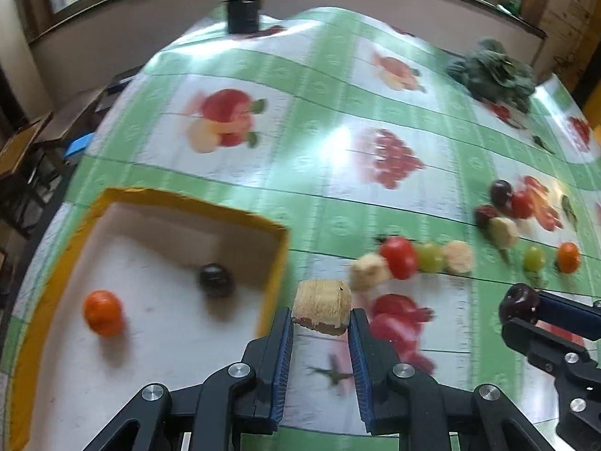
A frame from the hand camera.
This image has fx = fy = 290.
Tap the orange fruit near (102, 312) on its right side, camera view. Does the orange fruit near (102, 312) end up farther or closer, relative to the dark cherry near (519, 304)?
farther
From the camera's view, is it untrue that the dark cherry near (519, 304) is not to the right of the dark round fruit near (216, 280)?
yes
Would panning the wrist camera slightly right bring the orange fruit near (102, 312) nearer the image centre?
no
